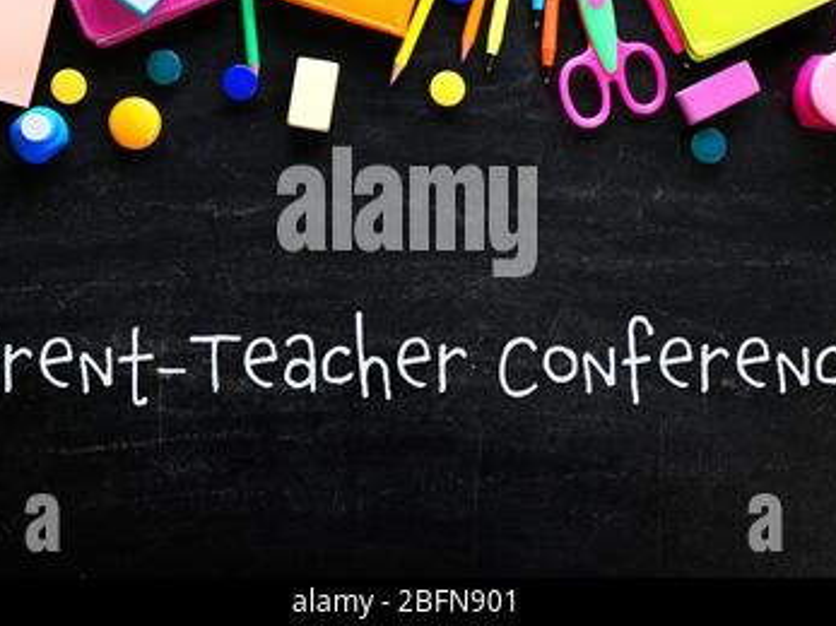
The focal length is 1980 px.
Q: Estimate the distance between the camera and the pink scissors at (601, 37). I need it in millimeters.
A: 1117mm
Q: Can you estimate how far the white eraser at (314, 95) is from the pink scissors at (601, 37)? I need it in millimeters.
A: 165mm
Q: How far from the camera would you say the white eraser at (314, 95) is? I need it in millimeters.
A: 1112mm
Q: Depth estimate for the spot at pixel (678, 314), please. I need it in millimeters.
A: 1129mm
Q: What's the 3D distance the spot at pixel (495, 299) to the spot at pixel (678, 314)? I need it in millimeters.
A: 105mm
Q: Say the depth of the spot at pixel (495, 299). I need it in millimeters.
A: 1126mm
